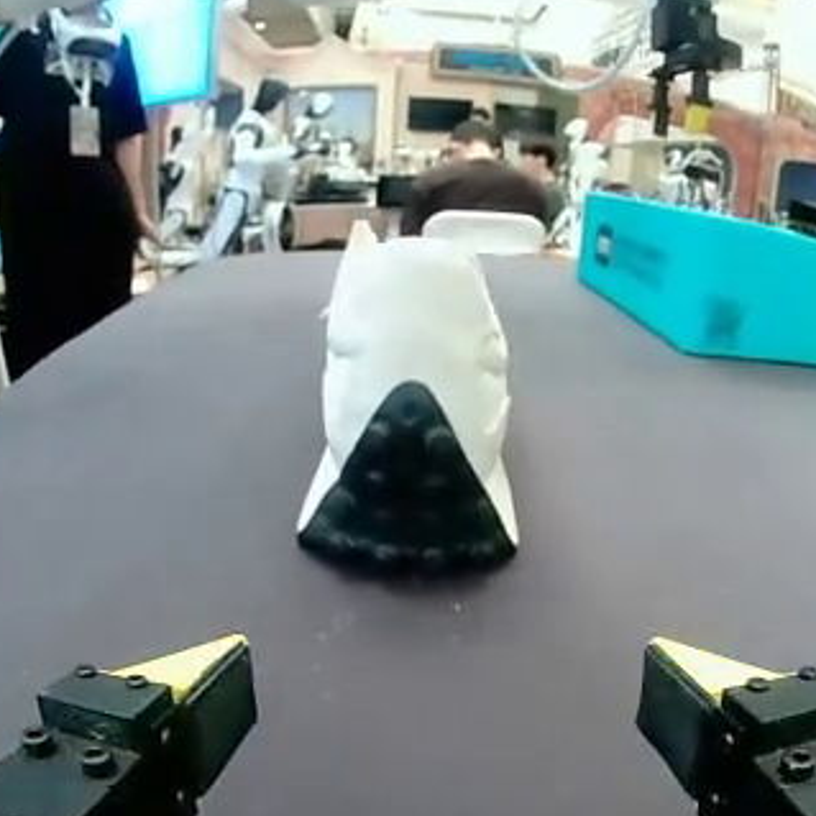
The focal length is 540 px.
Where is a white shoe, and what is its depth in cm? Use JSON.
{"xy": [408, 489], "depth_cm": 18.8}
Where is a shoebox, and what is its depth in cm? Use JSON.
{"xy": [745, 290], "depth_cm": 46.0}
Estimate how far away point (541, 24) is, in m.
5.15
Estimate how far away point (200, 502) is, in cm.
24.4
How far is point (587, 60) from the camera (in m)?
5.41
